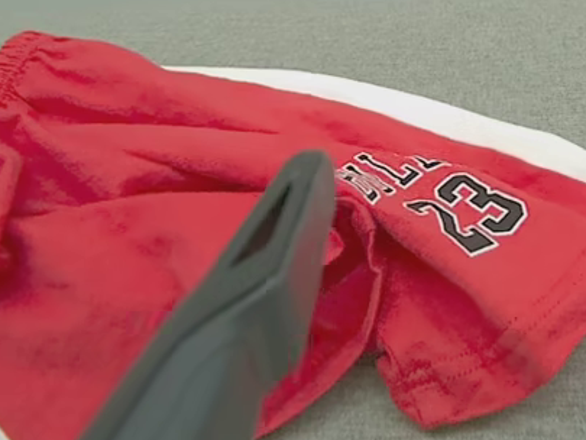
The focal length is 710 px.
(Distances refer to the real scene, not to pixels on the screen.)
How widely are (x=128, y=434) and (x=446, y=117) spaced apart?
239mm

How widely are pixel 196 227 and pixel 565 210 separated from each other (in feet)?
0.392

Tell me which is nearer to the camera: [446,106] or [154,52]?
[446,106]

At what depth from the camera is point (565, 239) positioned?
22.1cm

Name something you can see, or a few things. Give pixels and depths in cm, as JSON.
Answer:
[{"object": "shorts", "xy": [102, 229], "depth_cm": 24.7}]

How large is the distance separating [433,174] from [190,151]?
85mm

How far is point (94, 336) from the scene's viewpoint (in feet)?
0.763

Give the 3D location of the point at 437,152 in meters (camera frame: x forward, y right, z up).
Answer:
(0.267, 0.054, 0.025)

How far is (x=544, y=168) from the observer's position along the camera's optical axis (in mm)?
258

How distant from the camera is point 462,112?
0.296m

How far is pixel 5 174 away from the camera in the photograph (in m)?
0.253

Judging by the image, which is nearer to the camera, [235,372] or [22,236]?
[235,372]

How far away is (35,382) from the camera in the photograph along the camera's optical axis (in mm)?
232

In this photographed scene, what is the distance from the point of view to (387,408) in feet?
0.738

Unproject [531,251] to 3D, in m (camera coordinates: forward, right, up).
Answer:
(0.217, 0.074, -0.011)

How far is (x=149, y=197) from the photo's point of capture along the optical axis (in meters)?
0.254

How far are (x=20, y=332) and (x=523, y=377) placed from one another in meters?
0.149
